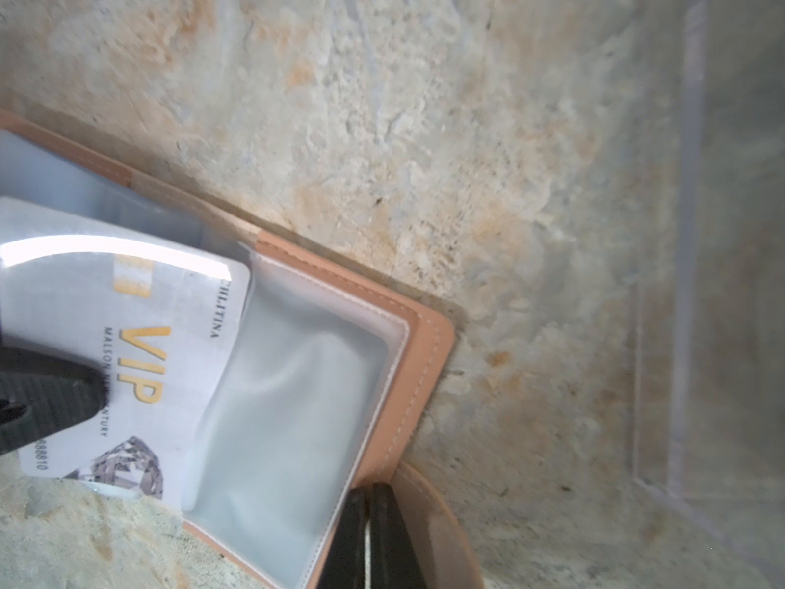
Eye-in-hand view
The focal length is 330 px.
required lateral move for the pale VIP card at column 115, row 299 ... Left
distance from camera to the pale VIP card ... 4 inches
